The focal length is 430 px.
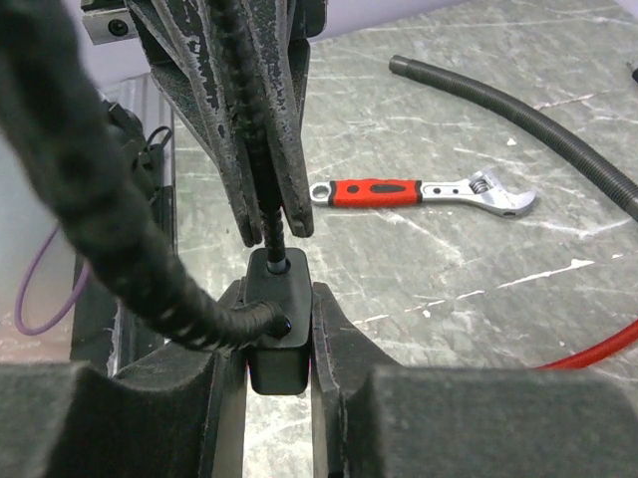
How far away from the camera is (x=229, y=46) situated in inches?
3.34

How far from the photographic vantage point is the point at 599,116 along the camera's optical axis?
552 mm

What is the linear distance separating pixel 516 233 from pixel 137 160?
446 millimetres

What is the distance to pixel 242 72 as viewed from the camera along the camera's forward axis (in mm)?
87

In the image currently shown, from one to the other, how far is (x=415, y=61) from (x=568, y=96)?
20.7 cm

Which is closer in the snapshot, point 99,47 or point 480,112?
point 480,112

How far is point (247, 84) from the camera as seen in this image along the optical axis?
88 mm

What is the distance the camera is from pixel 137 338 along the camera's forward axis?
463 mm

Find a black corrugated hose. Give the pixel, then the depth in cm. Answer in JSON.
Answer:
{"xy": [527, 119], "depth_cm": 54.5}

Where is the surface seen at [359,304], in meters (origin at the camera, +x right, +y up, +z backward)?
(0.041, -0.068, -0.453)

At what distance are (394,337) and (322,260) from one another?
0.116 meters

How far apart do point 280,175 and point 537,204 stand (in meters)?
0.472

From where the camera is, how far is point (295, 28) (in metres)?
0.139

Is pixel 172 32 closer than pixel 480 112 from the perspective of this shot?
Yes

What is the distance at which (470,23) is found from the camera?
69.5 centimetres

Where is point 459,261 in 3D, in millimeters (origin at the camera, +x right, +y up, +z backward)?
(148, -24, -466)

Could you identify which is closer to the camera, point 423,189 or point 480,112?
point 423,189

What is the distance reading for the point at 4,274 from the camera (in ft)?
1.752
